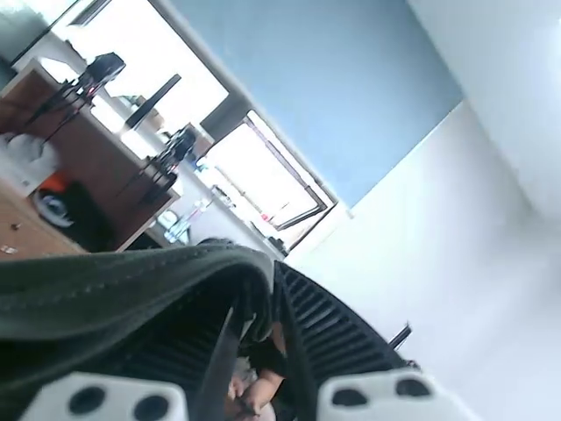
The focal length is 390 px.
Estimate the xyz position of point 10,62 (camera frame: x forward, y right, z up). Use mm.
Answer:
(2050, -1450, 772)

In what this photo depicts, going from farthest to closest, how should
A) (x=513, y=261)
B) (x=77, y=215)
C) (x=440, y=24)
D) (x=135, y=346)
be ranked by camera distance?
1. (x=513, y=261)
2. (x=440, y=24)
3. (x=77, y=215)
4. (x=135, y=346)

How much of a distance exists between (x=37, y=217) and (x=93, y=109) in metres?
0.388

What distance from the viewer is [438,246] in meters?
2.371

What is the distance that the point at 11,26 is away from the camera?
2.006 m

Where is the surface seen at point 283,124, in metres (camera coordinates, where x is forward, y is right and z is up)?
(2.135, -0.030, 0.464)

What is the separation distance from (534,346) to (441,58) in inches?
66.06

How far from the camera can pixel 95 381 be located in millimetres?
73

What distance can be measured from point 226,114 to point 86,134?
3.406 ft

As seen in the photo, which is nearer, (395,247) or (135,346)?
(135,346)

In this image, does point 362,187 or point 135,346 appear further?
point 362,187

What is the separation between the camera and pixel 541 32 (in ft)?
5.051

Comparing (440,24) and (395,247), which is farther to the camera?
(395,247)

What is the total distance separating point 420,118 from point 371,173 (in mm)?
397

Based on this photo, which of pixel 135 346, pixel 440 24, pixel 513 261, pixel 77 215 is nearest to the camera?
pixel 135 346

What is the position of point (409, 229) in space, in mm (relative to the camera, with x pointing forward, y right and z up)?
(2357, 719, -110)

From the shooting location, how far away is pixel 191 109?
7.294ft

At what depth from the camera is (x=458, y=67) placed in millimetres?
2053

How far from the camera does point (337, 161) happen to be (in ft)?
7.350

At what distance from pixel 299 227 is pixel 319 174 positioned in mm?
399

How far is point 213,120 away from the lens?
88.53 inches

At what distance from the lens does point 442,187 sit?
2320mm

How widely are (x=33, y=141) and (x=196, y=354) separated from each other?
1463mm
